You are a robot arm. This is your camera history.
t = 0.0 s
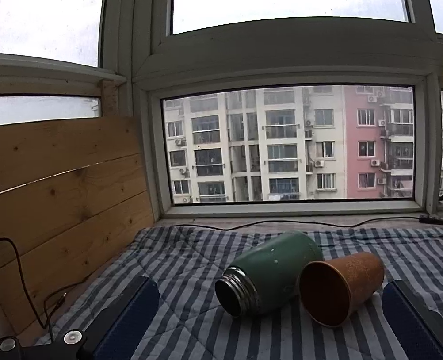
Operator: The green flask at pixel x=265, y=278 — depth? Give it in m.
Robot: Somewhere near 0.260m.
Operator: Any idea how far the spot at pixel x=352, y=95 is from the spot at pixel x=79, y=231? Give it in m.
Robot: About 0.630m, straight-line.
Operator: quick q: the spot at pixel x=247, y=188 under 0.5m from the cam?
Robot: no
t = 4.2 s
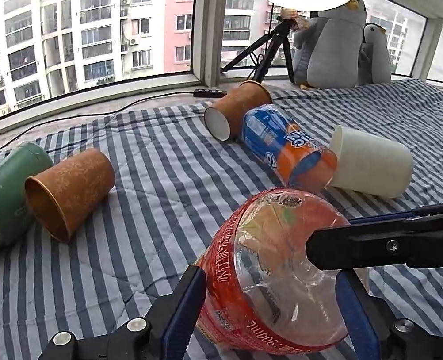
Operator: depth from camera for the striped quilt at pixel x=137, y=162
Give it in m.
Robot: That's 0.336m.
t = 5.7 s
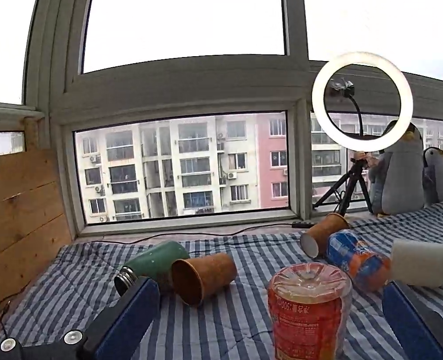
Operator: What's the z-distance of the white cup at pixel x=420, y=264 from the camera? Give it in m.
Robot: 0.302m.
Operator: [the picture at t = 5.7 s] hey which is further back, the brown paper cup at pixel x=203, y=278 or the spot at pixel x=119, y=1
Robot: That would be the spot at pixel x=119, y=1.
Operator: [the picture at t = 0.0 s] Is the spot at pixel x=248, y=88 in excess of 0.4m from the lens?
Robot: yes
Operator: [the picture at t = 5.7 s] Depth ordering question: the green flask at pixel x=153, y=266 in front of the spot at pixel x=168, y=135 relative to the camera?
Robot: yes
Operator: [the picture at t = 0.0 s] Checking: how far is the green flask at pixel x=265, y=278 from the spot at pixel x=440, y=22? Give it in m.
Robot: Somewhere around 0.728m.
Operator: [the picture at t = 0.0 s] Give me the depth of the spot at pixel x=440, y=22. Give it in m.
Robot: The camera is 0.431m from the spot at pixel x=440, y=22.
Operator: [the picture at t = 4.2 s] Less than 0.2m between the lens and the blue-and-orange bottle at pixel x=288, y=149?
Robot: no
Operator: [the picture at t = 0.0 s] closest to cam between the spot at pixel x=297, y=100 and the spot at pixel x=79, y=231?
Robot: The spot at pixel x=79, y=231, by the look of it.
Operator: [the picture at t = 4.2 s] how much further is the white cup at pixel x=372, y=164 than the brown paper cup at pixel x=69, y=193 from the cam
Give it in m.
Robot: My estimate is 0.046m.
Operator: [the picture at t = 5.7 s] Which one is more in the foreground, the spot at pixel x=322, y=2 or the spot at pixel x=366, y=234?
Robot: The spot at pixel x=366, y=234.
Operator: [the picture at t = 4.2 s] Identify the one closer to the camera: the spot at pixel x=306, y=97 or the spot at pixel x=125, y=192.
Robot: The spot at pixel x=125, y=192 is in front.
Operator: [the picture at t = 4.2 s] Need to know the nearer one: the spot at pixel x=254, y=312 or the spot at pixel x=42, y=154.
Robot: The nearer one is the spot at pixel x=254, y=312.
